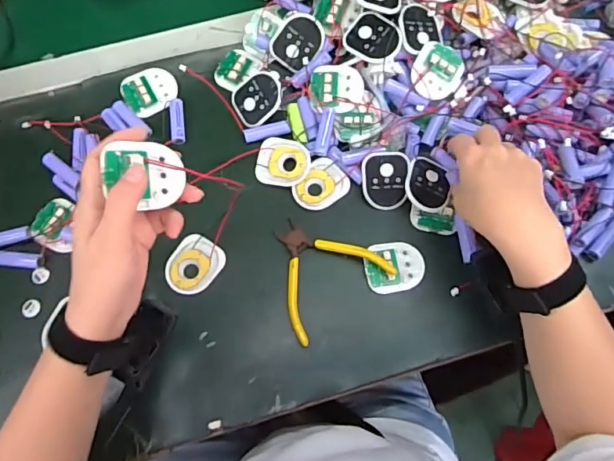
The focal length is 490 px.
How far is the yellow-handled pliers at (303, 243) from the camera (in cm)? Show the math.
Edges: (297, 339), (391, 263)
Actual size across the line of sight ~ 12.0 cm
Apparent size = sqrt((391 - 297)**2 + (339 - 263)**2) = 121 px
Depth = focal length * actual size / apparent size = 490 * 12.0 / 121 = 48.6 cm
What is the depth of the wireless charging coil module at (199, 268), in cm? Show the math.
Edges: (212, 241), (174, 291)
Actual size across the line of sight ~ 6.3 cm
Apparent size = sqrt((212 - 174)**2 + (291 - 241)**2) = 63 px
Depth = focal length * actual size / apparent size = 490 * 6.3 / 63 = 49.0 cm
